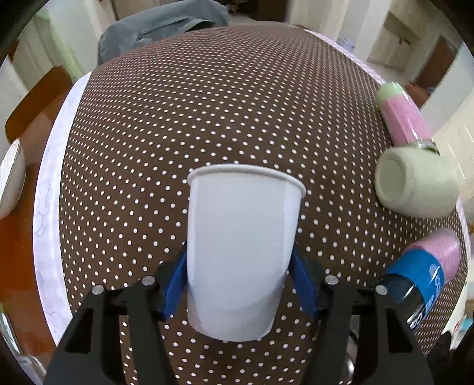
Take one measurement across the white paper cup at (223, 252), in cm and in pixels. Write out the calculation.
Real size ~ 5.7 cm
Endpoints: (186, 252), (291, 253)
Size in pixels = sqrt((291 - 186)**2 + (253 - 252)**2) = 105 px
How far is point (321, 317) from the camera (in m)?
0.061
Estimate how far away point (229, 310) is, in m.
0.081
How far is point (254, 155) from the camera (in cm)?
16.6
